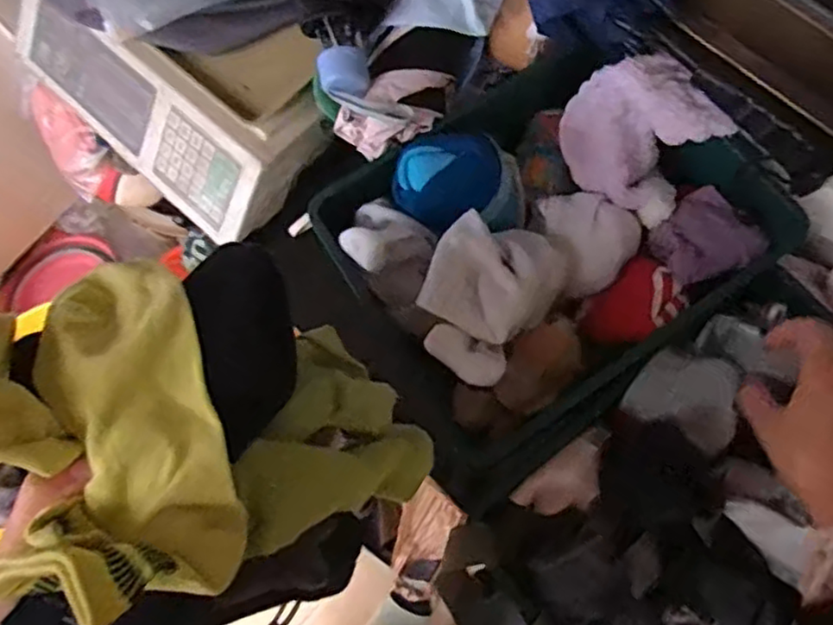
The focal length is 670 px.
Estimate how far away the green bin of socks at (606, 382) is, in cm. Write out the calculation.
Endpoints: (438, 482), (787, 189)
True size ≈ 35.2 cm
Size in pixels = √((787 − 438)² + (482 − 189)²) = 456 px
Distance from the camera = focal length × true size ÷ size in pixels = 670 × 35.2 ÷ 456 = 51.7 cm
